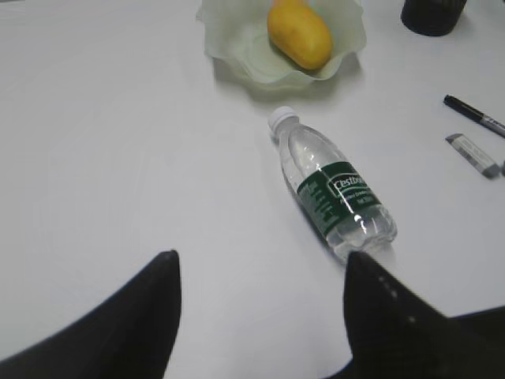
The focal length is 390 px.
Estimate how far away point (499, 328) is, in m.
0.335
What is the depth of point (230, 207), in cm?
39.4
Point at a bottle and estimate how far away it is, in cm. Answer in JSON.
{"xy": [334, 189], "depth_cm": 34.9}
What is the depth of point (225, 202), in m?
0.397
